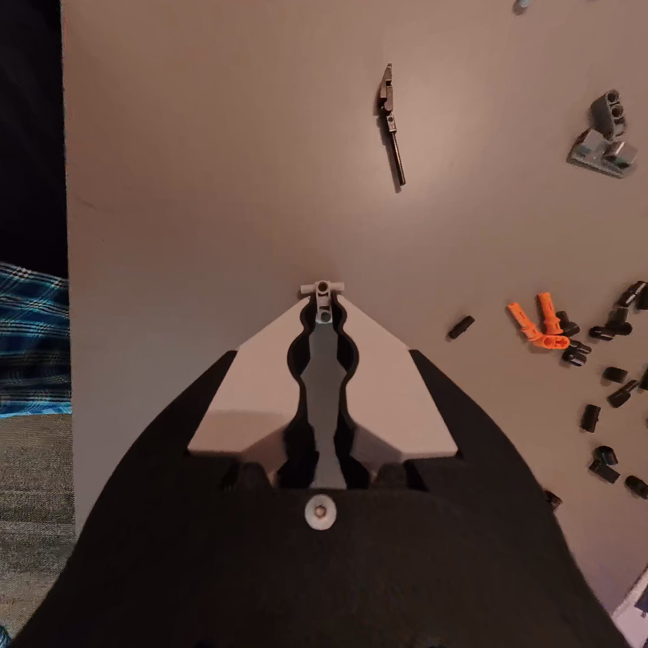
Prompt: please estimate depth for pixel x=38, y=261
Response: 181mm

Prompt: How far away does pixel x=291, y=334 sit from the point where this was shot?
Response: 101mm

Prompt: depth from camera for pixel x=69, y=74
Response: 144mm

